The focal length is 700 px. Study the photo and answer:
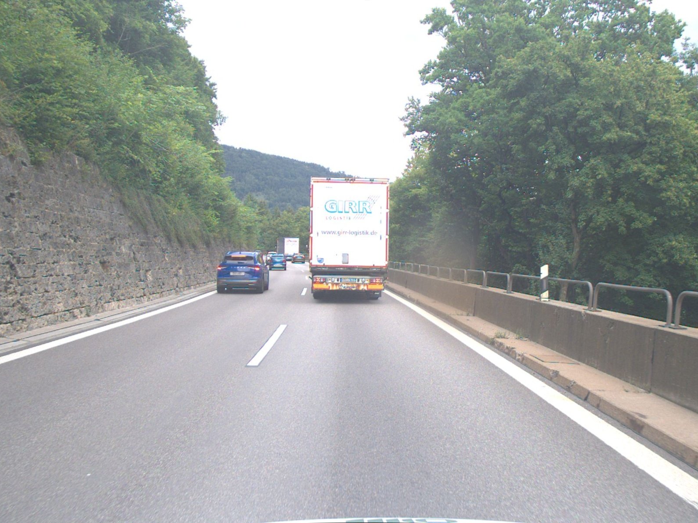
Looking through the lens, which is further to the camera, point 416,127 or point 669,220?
point 416,127

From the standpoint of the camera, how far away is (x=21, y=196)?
14425 millimetres

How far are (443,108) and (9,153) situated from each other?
28.1 meters

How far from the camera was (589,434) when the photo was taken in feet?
20.6

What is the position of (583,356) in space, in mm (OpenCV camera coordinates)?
(3369, 1302, 10071)

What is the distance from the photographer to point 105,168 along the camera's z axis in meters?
20.2

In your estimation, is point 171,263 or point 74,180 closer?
point 74,180

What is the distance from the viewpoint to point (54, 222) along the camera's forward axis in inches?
623

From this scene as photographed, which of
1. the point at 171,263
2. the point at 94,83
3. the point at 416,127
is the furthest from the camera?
the point at 416,127

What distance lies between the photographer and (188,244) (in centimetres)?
3040

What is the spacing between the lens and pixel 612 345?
907cm

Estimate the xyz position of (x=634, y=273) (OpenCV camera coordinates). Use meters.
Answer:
(10.30, 0.41, 25.13)

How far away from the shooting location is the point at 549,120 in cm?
2590

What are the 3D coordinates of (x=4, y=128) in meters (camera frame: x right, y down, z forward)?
(-6.93, -2.55, 14.33)

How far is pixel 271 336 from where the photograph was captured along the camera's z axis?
13.6m

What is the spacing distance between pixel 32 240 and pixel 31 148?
209 centimetres

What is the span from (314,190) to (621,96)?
11274mm

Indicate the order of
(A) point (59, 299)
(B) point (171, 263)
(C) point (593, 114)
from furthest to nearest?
(B) point (171, 263) → (C) point (593, 114) → (A) point (59, 299)

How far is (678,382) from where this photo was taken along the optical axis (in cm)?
724

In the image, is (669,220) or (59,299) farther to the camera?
(669,220)

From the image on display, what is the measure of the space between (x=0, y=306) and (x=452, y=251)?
4450cm

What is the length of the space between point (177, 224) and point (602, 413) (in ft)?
77.0

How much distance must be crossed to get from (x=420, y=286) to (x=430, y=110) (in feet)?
43.1
